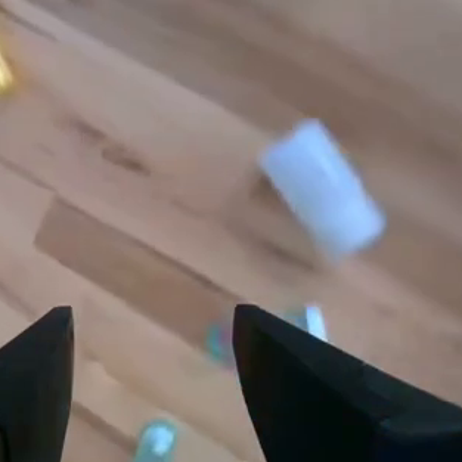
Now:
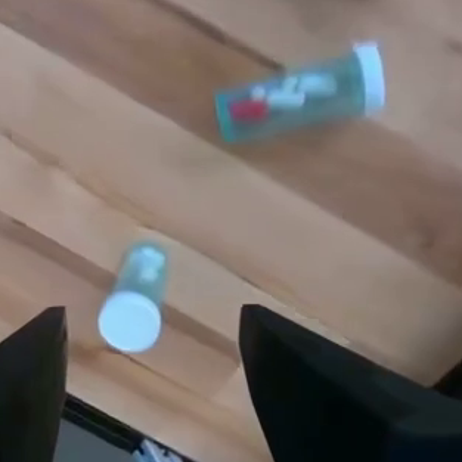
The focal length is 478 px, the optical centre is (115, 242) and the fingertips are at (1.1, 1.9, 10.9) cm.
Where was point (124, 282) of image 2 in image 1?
[142, 452]
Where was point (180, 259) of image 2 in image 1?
[186, 435]
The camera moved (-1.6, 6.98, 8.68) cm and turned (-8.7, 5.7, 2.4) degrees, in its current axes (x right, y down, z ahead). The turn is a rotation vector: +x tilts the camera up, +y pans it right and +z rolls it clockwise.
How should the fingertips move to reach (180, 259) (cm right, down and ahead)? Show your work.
Match in image 1: (186, 435)
Lens distortion: small
Corrected for the turn = (186, 435) rotated by (8.7, -5.7, -2.4) degrees = (142, 351)
Disparity in y = 351 - 259 = 92 px
Pixels from centre = 351 - 242 = 109 px
Depth = (focal length · move down - pixels from centre · move ahead) / disparity = (478 · 6.98 - 109 · 8.68) / 92 = (3336.44 - 946.12) / 92 = 2390.32 / 92 = 26.0 cm
Right of the camera = (x - centre x) · depth / focal length = (180 - 115) · 26.0 / 478 = 3.5 cm
Down from the camera = (y - centre y) · depth / focal length = (259 - 242) · 26.0 / 478 = 0.9 cm
From the fingertips = (right, down, depth) - fingertips = (3.5, 0.9, 26.0) - (1.1, 1.9, 10.9) = (2.4, -1.0, 15.1) cm
If I closed now, would that point be between the fingertips? no
